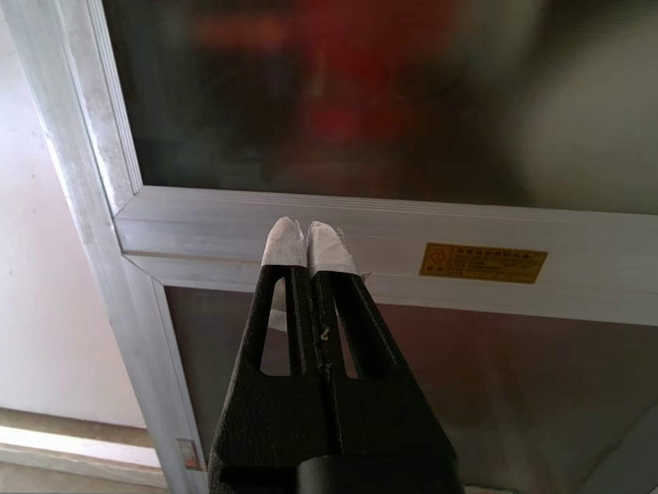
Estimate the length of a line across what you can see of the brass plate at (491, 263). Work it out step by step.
Real size ~ 8.5 cm
Opposite edges: (423, 259), (541, 267)
Size in the image = sqrt((541 - 423)**2 + (267 - 259)**2) = 118 px
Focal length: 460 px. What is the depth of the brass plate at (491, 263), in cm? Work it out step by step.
Depth = focal length * real size / size in the image = 460 * 8.5 / 118 = 33.1 cm
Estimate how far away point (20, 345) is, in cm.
92.0
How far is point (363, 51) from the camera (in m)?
0.276
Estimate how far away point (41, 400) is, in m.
1.050
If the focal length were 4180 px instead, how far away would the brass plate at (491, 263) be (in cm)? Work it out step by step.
Depth = focal length * real size / size in the image = 4180 * 8.5 / 118 = 301.1 cm
